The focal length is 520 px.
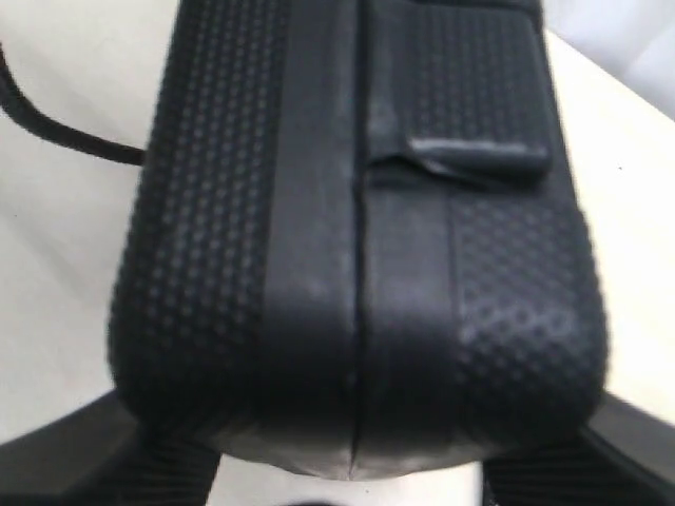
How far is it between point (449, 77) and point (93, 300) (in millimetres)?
239

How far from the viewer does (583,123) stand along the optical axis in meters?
0.411

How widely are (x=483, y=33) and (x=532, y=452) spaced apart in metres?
0.066

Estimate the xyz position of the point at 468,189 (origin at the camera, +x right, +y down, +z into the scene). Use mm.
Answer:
(16, -5, 62)

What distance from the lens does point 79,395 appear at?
238 mm

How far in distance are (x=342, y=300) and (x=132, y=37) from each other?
34.2 cm

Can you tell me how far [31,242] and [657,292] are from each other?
14.91 inches

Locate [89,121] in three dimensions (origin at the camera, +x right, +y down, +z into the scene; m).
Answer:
(-0.144, -0.064, 0.305)

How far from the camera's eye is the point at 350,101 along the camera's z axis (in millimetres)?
65

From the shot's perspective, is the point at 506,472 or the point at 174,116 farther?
the point at 506,472

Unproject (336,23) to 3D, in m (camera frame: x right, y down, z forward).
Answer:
(0.000, -0.028, 0.071)

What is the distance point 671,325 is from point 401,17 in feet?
1.150

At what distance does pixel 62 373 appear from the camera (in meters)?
0.240

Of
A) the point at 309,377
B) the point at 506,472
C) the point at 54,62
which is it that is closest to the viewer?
the point at 309,377

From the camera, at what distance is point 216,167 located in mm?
61

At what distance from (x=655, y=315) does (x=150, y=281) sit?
36.6cm

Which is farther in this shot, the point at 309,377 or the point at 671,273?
the point at 671,273

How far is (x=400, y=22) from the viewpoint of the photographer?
0.071 m

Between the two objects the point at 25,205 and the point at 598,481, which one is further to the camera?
the point at 25,205

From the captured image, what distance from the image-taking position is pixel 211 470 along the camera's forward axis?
10.4 centimetres

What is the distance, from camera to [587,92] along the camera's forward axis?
431 millimetres

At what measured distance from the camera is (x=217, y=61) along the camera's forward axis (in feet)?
0.222

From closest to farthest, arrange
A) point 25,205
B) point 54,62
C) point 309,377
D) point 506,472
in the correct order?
point 309,377 < point 506,472 < point 25,205 < point 54,62
